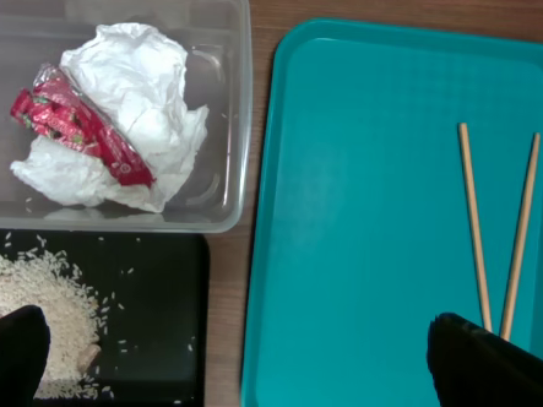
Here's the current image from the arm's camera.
TCP to the red wrapper @ (52, 110) along tool axis:
27 centimeters.
gripper-frame offset to the black tray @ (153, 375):
8 centimeters to the left, 26 centimeters down, 19 centimeters forward.
side offset from the jaws to the red wrapper @ (52, 110):
16 centimeters to the left.
